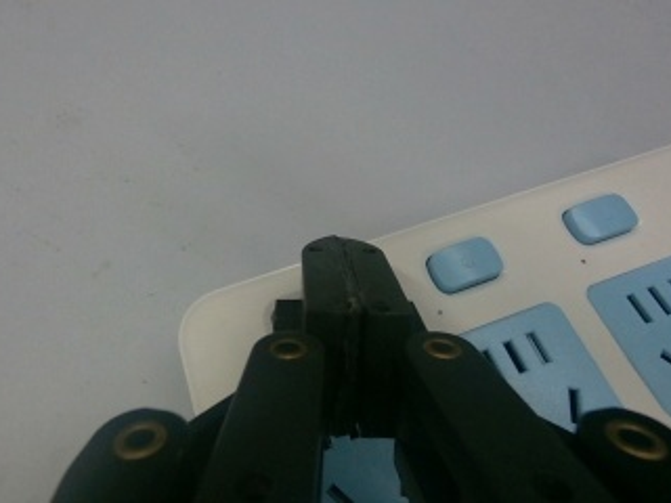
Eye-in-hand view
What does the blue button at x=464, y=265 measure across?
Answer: 12 mm.
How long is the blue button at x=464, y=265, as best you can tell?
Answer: 18 mm.
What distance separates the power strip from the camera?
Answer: 116 mm.
